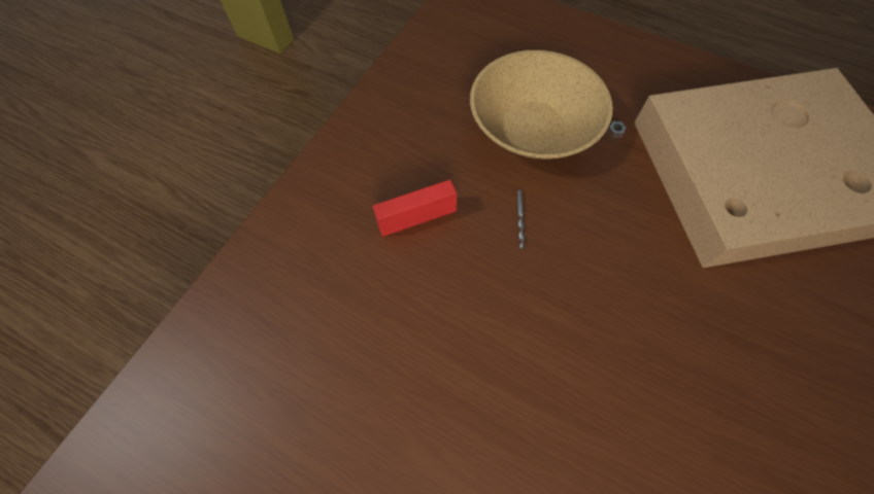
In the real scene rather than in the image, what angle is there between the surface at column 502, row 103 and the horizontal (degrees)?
44
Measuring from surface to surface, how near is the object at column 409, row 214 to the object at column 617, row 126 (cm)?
20
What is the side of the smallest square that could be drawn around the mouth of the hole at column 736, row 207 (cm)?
2
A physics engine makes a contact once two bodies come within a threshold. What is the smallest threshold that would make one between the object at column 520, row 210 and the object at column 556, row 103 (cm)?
4
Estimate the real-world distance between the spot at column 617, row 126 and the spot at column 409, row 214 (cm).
27
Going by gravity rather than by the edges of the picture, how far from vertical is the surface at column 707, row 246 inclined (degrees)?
0
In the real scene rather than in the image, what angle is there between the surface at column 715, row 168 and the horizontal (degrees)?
0
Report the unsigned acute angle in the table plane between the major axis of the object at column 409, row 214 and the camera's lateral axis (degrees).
21
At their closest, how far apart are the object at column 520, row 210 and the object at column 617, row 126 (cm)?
13
